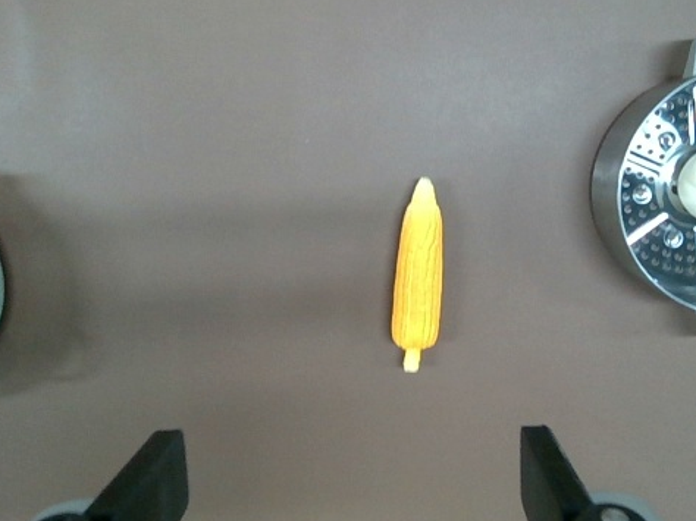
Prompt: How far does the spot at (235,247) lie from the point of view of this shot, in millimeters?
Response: Approximately 640 millimeters.

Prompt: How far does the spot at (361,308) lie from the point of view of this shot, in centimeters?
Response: Approximately 64.1 centimeters.

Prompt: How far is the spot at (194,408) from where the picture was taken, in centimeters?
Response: Approximately 68.3 centimeters.

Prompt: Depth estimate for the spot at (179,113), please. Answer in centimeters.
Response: Approximately 61.7 centimeters.

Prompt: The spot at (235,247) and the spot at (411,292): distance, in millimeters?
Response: Approximately 202 millimeters.

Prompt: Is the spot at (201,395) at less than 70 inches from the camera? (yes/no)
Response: Yes.

